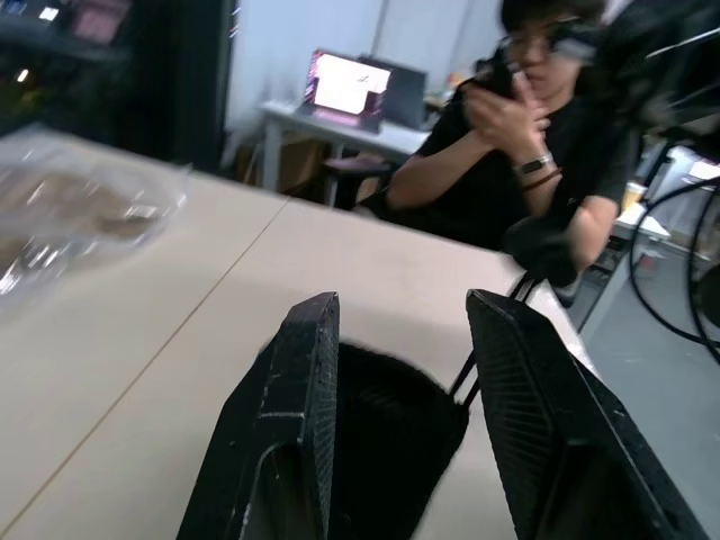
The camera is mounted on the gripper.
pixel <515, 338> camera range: 75 mm
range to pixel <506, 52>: 783 mm
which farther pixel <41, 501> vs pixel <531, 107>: pixel <531, 107>
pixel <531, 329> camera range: 76 mm
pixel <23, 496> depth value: 220 mm
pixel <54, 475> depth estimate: 232 mm
